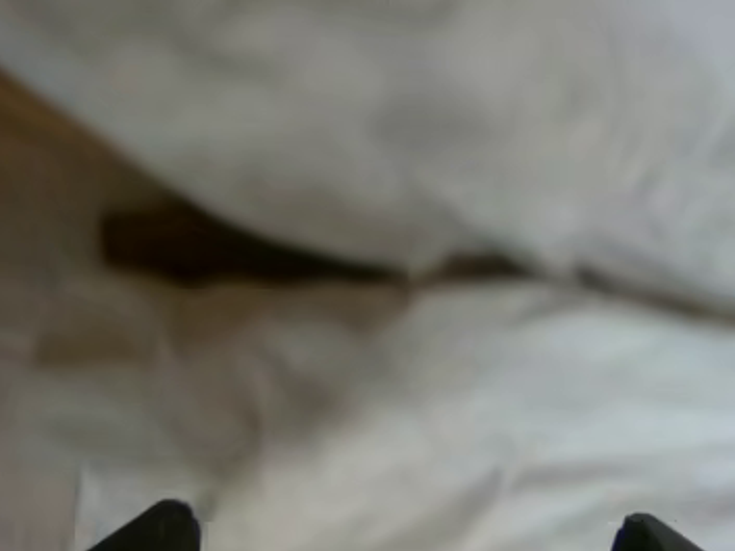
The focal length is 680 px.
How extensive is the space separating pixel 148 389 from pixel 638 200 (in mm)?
144

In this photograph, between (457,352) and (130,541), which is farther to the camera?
(457,352)

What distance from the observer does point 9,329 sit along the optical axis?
179 mm

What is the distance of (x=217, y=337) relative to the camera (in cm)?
18.5

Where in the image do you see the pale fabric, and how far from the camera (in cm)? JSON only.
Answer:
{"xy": [575, 402], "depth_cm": 20.3}

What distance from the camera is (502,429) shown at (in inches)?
8.02

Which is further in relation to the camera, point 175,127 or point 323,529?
point 323,529

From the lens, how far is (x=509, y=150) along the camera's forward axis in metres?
0.174

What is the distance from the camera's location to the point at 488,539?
218 mm

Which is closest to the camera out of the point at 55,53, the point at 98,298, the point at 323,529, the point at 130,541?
the point at 130,541

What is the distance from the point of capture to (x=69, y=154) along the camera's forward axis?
16.5cm

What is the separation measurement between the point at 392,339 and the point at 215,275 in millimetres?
51

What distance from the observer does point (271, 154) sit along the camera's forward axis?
0.555ft

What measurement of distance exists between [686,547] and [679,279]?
0.132m

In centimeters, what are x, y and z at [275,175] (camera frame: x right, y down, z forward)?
(-2.2, -2.5, 17.1)

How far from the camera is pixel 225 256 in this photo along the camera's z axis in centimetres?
17.7

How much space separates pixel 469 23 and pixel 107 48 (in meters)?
0.084

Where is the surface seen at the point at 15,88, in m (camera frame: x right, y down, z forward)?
(-0.079, -0.042, 0.159)
